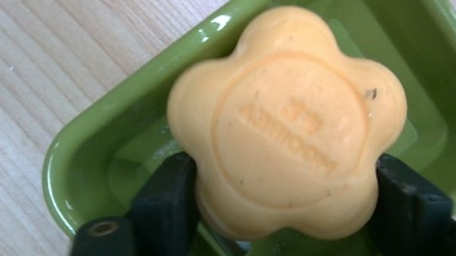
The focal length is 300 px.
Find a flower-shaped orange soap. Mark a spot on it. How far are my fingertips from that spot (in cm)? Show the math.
Where the fingertips would meet: at (285, 179), depth: about 11.2 cm
Flower-shaped orange soap: at (287, 110), depth: about 6.9 cm
Forward = object depth - fingertip depth = 6.9 - 11.2 = -4.3 cm
Right of the fingertips: about -0.3 cm
Down from the fingertips: about -1.8 cm
Straight-line distance = sqrt(forward^2 + right^2 + down^2) = sqrt((-4.3)^2 + (-0.3)^2 + (-1.8)^2) = 4.7 cm
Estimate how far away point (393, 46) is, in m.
0.102
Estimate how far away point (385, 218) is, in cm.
7.9
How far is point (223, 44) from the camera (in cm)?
7.4
